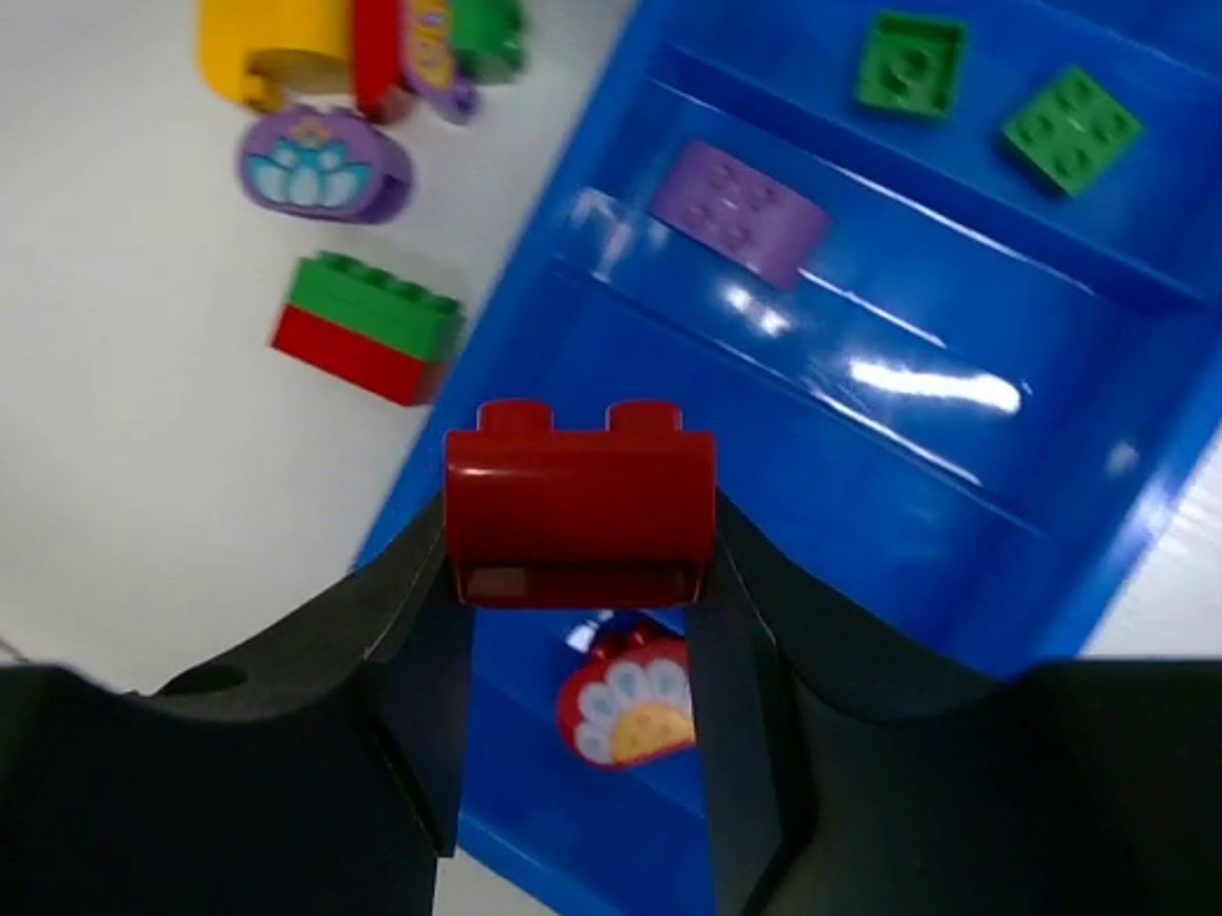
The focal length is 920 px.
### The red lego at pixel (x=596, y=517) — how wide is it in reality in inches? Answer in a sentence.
In reality, the red lego at pixel (x=596, y=517) is 0.9 inches wide.

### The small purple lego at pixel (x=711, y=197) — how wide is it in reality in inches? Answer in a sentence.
In reality, the small purple lego at pixel (x=711, y=197) is 1.2 inches wide.

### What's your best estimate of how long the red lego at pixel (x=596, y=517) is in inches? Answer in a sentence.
Tip to tip, the red lego at pixel (x=596, y=517) measures about 1.2 inches.

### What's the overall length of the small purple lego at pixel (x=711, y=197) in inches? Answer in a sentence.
Judging from the image, the small purple lego at pixel (x=711, y=197) is about 2.2 inches long.

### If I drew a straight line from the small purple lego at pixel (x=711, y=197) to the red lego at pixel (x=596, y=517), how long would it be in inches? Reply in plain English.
Straight-line distance, the small purple lego at pixel (x=711, y=197) to the red lego at pixel (x=596, y=517): 9.3 inches.

